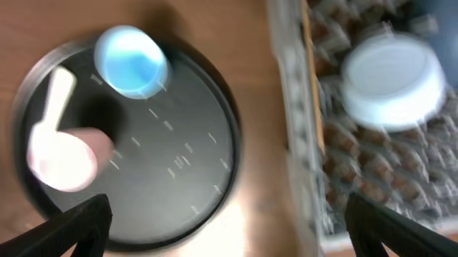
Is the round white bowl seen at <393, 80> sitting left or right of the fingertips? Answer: Should be right.
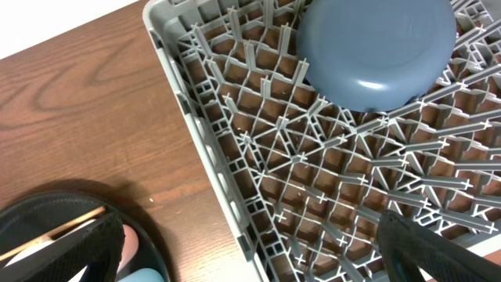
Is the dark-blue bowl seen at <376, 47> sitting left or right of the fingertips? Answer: Should be right.
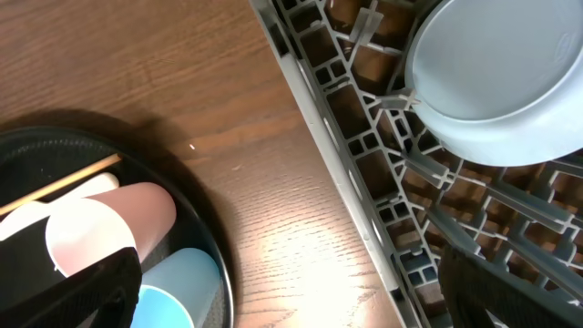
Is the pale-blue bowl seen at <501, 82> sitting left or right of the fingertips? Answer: Should be right.
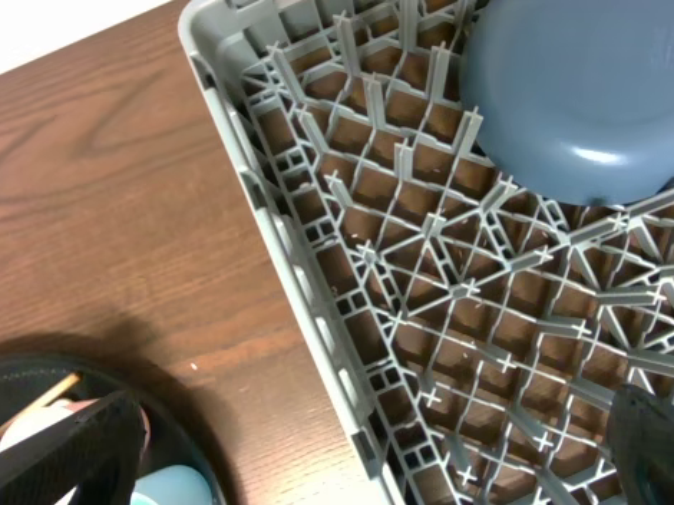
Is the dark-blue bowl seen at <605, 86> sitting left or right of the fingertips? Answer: Should be right.
